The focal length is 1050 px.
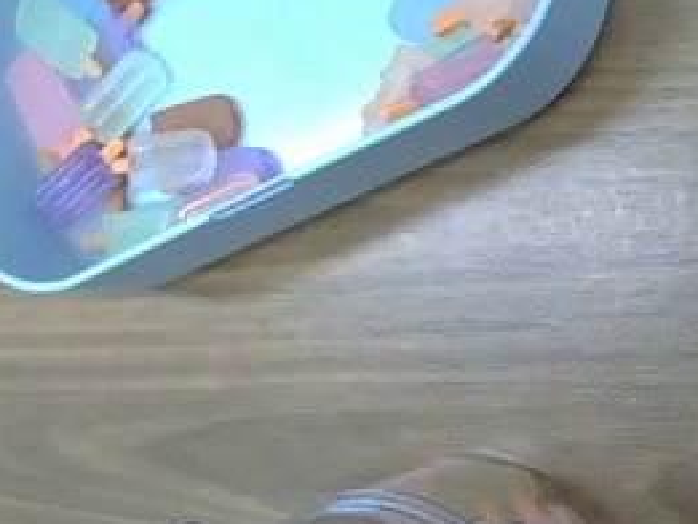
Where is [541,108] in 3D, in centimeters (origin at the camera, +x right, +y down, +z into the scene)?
(4.8, -3.8, 26.6)

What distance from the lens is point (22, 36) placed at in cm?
33.6

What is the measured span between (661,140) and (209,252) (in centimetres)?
12.2

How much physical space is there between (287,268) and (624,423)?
0.348 ft

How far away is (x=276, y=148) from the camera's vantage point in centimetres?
30.0

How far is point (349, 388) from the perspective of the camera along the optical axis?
0.962 ft

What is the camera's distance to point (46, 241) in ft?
1.046

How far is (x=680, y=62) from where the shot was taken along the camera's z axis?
248 mm

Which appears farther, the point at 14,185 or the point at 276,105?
the point at 14,185

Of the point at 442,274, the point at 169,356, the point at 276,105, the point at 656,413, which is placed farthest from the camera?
the point at 169,356

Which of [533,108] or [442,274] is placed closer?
[533,108]

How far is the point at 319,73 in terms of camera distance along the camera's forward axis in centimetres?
29.3

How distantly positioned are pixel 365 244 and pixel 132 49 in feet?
0.296

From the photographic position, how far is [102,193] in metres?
0.322

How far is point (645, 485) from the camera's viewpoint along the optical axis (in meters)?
0.249

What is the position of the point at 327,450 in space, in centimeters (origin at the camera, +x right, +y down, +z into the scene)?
(-0.6, 5.3, 29.7)

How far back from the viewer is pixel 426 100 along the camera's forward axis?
0.844ft

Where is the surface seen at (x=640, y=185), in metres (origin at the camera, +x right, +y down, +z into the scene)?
(0.070, -0.019, 0.252)

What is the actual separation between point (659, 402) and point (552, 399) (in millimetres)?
28

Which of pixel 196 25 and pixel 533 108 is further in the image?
pixel 196 25

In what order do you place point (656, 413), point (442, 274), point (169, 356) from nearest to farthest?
point (656, 413) → point (442, 274) → point (169, 356)

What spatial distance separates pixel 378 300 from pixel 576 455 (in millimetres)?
69

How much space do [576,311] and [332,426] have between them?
79 millimetres
